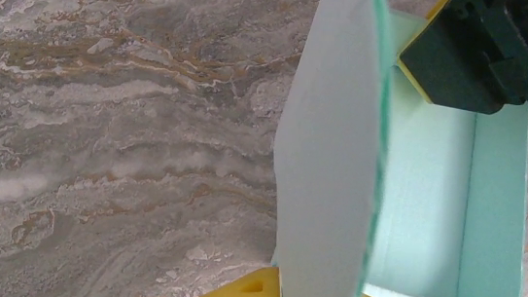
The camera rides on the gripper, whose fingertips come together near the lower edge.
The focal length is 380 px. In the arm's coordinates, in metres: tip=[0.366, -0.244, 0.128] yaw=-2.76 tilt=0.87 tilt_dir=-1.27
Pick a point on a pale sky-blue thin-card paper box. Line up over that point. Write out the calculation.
Pale sky-blue thin-card paper box: at (429, 208)
Spot straight below the gripper: (282, 294)
Error right in the picture ≈ 0.094 m
Error up in the picture ≈ 0.053 m
Picture right, in the arm's axes = (cos(yaw), sin(yaw)) = (cos(-2.76), sin(-2.76)) = (-0.928, -0.372)
Picture up, in the arm's axes = (-sin(yaw), cos(yaw)) = (0.372, -0.928)
Move = error right × picture right + error up × picture up = 0.094 × (-0.928, -0.372) + 0.053 × (0.372, -0.928) = (-0.068, -0.084) m
Goal = tip + move = (0.366, -0.244) + (-0.068, -0.084) = (0.298, -0.328) m
Length of the move = √((-0.068)² + (-0.084)²) = 0.108 m
Already lined up (within 0.02 m)? 0.108 ≥ 0.02, so no
